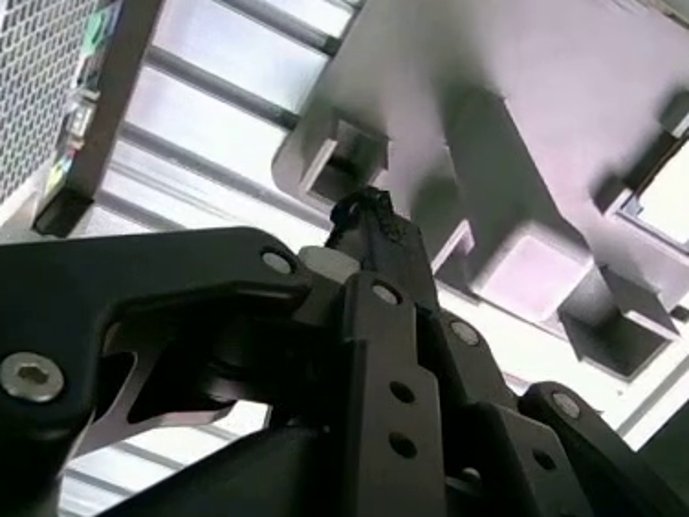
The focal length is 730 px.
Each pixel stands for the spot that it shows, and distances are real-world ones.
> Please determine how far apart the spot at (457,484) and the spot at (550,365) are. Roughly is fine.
34 cm
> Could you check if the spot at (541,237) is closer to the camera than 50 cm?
Yes
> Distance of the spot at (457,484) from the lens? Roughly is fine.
10 cm
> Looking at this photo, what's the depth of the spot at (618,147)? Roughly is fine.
34 cm
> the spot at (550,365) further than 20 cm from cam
Yes
